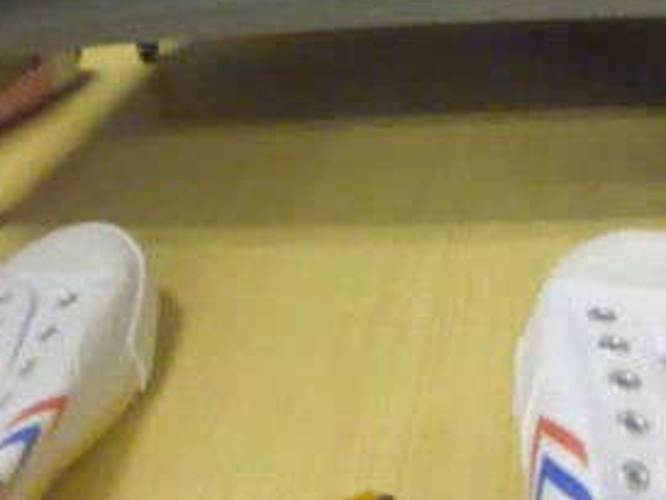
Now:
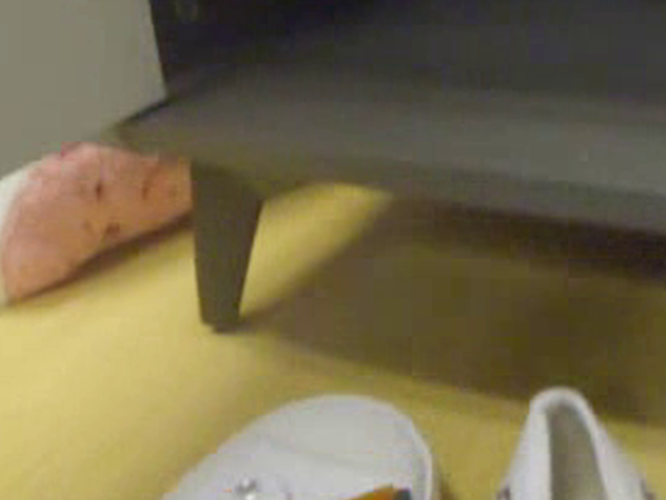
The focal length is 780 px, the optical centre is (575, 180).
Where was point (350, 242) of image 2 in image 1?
[78, 149]
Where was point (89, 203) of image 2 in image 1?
out of view
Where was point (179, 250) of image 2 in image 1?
out of view
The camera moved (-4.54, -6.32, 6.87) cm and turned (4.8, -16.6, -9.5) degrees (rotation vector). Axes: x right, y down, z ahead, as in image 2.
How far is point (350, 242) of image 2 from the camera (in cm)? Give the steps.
Same point in image 1: (78, 149)
Lens distortion: too large to triangulate
Estimated depth ≈ 42.1 cm
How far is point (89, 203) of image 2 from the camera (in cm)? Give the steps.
Same point in image 1: out of view, so can't triangulate
Estimated depth ≈ 36.3 cm
